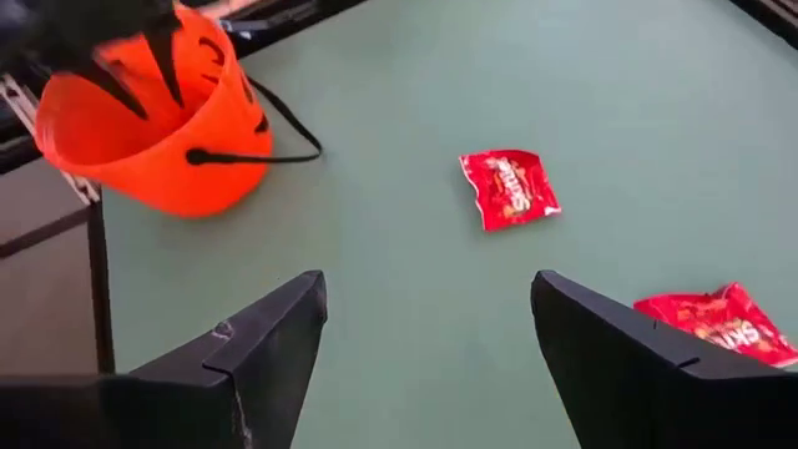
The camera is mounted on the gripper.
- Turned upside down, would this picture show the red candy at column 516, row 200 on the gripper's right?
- no
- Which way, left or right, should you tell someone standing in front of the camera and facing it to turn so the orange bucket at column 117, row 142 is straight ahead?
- right
